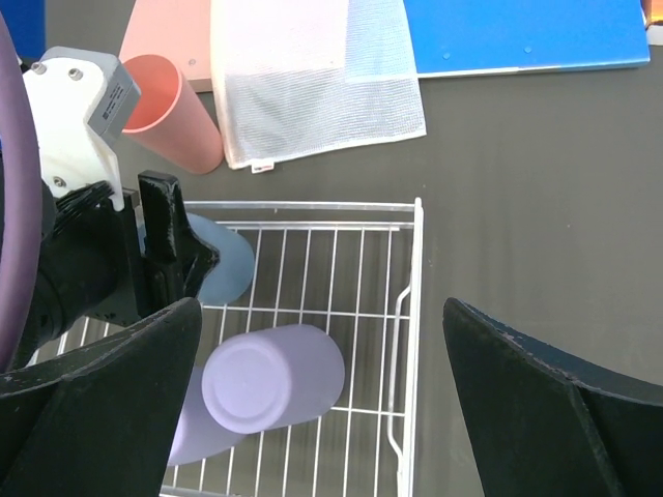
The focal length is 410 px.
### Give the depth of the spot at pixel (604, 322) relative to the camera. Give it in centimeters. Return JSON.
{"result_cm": 37.8}

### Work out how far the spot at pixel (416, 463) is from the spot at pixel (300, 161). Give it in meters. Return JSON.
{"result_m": 0.340}

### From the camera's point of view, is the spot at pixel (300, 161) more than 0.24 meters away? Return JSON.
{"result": true}

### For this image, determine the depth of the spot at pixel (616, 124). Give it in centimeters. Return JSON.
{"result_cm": 41.8}

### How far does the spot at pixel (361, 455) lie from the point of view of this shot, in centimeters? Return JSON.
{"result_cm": 38.8}

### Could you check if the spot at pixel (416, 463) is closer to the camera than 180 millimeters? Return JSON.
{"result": false}

